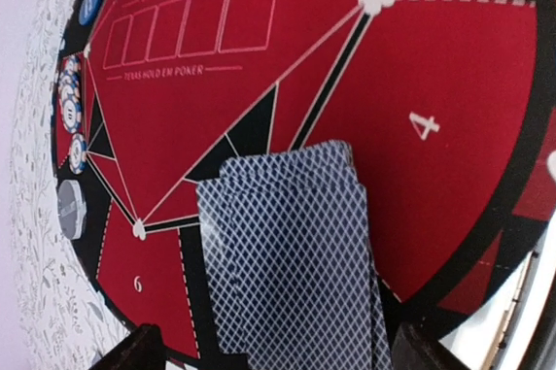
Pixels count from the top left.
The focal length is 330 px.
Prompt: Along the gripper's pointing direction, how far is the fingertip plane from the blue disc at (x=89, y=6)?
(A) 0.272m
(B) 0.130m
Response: (A)

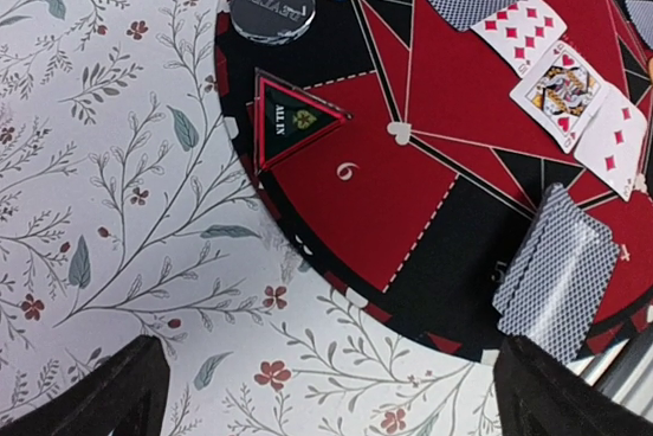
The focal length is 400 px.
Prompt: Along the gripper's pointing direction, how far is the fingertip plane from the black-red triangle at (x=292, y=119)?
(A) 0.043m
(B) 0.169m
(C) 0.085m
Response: (B)

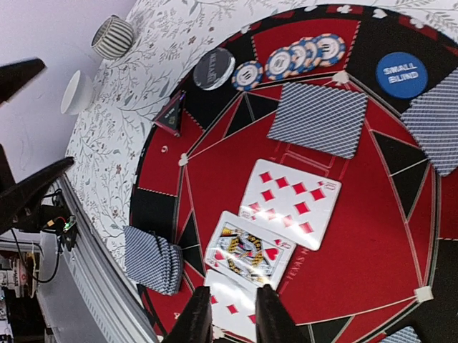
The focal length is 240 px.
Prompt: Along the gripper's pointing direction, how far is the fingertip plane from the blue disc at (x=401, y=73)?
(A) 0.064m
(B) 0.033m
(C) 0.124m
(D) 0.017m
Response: (C)

